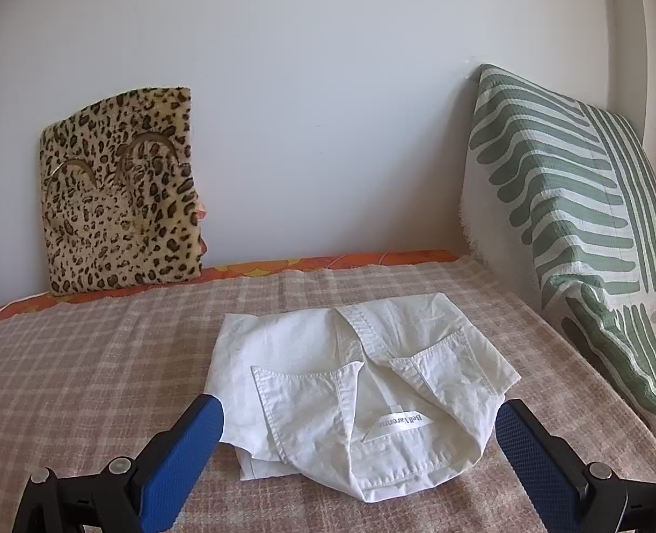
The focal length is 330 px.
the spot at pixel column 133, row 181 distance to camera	19.3 inches
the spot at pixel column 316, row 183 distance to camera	24.5 inches
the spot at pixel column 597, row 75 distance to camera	22.4 inches
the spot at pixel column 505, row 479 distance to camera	7.7 inches
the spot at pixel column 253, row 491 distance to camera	8.0 inches
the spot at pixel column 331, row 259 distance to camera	23.5 inches
